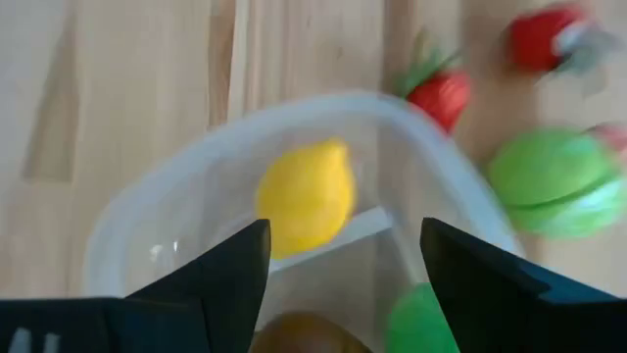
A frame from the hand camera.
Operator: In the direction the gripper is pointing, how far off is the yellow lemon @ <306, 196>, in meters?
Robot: approx. 0.023 m
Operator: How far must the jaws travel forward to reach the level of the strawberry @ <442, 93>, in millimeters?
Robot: approx. 58 mm
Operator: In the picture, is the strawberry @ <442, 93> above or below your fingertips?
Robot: above
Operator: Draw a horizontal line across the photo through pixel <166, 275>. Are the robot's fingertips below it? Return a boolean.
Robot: false
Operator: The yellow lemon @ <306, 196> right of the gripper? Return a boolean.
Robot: false
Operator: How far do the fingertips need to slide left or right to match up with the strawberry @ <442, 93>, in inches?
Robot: 1.9 in right
